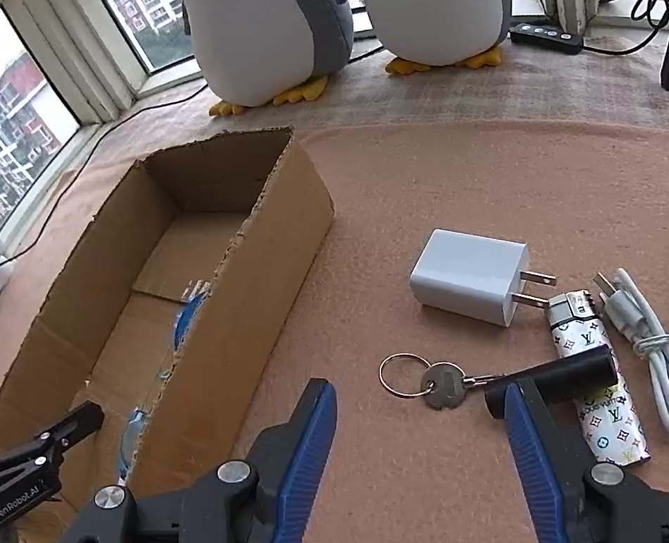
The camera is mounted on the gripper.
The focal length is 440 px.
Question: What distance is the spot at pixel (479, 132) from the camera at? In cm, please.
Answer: It's roughly 27.2 cm from the lens.

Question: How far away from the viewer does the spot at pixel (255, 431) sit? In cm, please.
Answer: 20.7 cm, roughly.

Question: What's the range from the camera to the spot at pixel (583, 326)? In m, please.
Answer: The depth is 0.159 m.

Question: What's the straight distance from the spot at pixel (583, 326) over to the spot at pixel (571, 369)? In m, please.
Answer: I'd say 0.030 m.

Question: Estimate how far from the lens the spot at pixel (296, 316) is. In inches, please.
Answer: Depth: 9.5 in.

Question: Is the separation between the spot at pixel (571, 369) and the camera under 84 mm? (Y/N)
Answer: N

